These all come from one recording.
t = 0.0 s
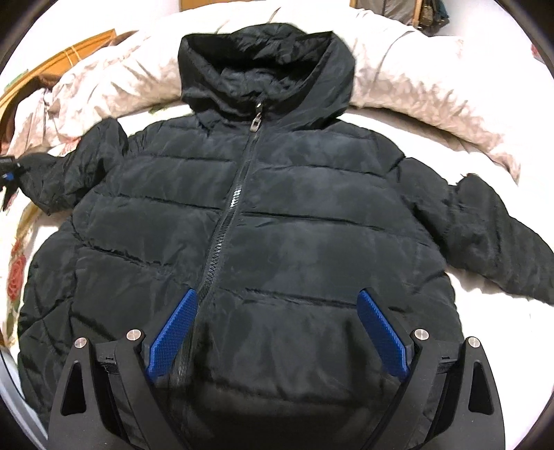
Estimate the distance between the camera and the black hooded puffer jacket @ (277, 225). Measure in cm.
Approx. 17.2 centimetres.

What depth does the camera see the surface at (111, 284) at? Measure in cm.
Approx. 16.8 centimetres.

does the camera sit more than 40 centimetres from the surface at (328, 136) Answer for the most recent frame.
Nope.

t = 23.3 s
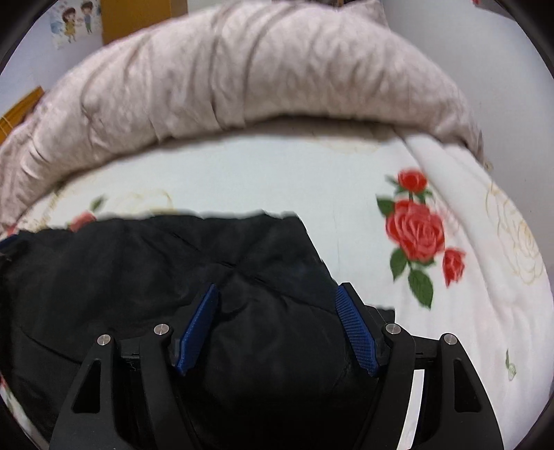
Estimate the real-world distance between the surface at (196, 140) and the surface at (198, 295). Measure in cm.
Approx. 33.2 centimetres.

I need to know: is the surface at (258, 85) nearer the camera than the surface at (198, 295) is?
Nope.

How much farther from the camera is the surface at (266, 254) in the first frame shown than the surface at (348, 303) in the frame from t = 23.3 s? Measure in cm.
6.5 centimetres.

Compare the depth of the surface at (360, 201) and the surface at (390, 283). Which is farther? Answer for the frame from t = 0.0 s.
The surface at (360, 201).

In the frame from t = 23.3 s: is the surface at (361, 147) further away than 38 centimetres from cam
Nope.

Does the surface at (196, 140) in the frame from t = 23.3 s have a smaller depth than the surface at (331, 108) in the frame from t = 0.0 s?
Nope.

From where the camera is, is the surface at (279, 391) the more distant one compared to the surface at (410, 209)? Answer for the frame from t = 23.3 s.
Nope.

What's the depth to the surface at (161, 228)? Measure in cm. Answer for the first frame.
Approx. 18.5 centimetres.

